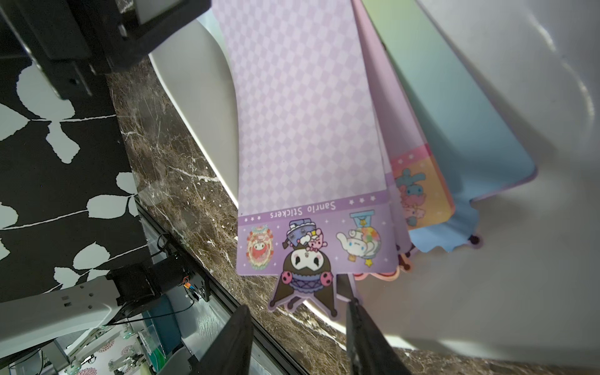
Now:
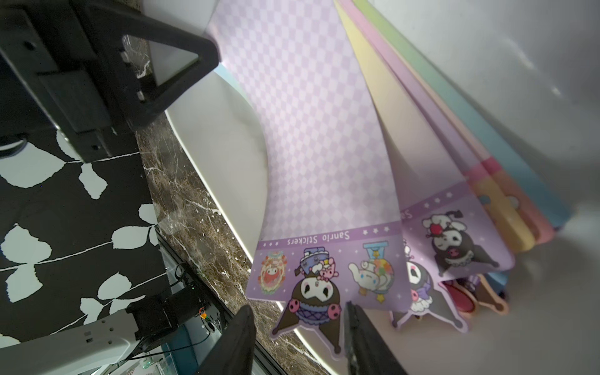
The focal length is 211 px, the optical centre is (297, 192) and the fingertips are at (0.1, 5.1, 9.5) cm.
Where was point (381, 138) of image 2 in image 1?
[371, 107]
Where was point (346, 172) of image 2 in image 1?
[330, 141]
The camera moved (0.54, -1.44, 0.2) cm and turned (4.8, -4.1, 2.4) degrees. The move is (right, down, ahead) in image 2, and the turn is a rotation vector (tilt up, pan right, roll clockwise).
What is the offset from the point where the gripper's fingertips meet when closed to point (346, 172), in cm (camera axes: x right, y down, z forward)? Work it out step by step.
Same point in image 1: (330, 141)
Lens distortion: small, but non-square pixels can throw off triangulation
Depth by eye ≈ 13.7 cm
Right of the camera = (x - centre x) * depth / focal length = (346 - 297) * 13.7 / 211 = 3.2 cm
Down from the camera = (y - centre y) * depth / focal length = (172 - 192) * 13.7 / 211 = -1.3 cm
Offset = (right, down, depth) - fingertips = (3.2, -1.3, 13.7) - (0.1, 5.1, 9.5) = (3.1, -6.4, 4.2) cm
Between the fingers? no
